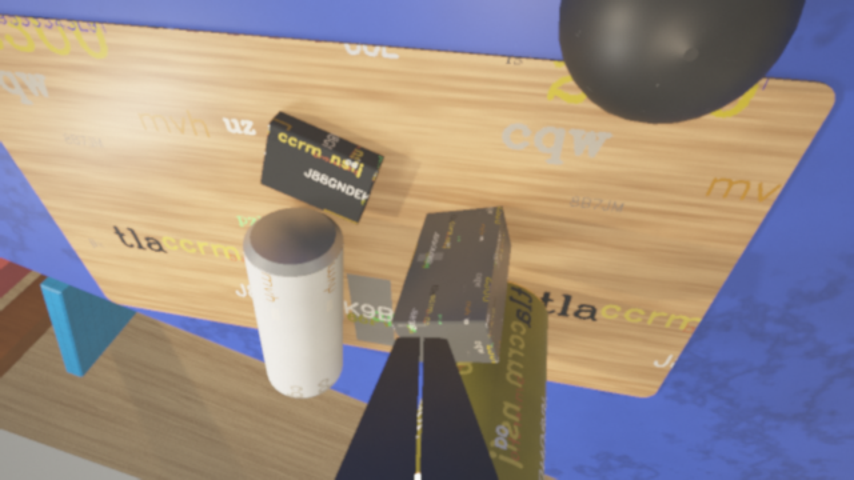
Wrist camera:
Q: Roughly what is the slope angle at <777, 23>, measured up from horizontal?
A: 38°
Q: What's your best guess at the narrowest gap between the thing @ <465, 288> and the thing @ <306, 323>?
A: 4.4cm
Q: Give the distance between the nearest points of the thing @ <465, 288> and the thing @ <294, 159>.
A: 3.2cm
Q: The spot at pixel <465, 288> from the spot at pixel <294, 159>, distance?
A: 10.8cm
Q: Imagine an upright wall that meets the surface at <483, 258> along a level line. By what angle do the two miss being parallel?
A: 0°
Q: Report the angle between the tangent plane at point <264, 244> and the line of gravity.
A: 0°
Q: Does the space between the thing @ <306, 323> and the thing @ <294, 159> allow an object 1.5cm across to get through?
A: No
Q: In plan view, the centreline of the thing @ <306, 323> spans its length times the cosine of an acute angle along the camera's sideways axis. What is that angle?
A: 83°
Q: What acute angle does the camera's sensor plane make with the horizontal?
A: 44°
